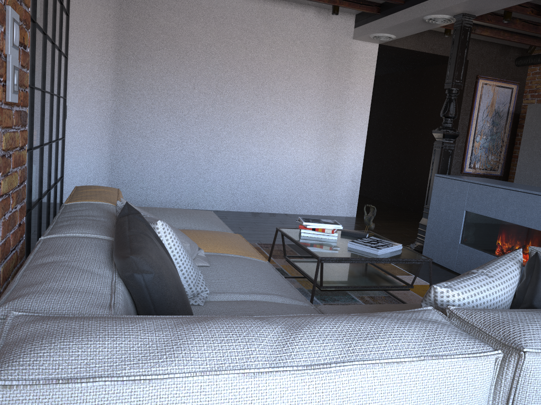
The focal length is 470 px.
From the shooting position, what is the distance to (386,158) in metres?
8.84

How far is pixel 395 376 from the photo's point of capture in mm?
944

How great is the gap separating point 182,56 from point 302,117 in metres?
1.72

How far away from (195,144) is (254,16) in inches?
69.0

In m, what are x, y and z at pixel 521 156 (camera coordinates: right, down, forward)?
(3.42, -0.66, 6.38)

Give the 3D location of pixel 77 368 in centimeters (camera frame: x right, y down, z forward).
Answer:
(-32, 27, 77)

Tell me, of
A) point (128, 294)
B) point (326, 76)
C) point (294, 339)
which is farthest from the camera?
point (326, 76)

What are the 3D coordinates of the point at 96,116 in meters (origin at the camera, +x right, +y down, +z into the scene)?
(-2.04, -1.04, 5.48)

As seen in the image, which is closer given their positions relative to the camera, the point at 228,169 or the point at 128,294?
the point at 128,294

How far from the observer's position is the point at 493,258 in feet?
12.4

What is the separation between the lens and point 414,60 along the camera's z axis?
24.0 feet

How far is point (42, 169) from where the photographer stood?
10.8 ft

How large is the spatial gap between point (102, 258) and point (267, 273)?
3.27ft

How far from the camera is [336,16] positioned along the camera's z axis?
614cm

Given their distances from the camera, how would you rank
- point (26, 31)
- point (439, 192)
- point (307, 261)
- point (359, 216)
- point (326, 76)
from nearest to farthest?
point (26, 31), point (307, 261), point (439, 192), point (326, 76), point (359, 216)

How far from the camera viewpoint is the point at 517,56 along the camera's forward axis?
7.10 metres

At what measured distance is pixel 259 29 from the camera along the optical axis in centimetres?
587

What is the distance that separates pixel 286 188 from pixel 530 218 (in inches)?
133

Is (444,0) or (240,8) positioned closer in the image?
(444,0)

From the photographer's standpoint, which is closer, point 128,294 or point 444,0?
point 128,294

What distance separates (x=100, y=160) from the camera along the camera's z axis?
559 cm

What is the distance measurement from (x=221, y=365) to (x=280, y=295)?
114 centimetres

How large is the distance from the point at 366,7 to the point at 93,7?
315 centimetres
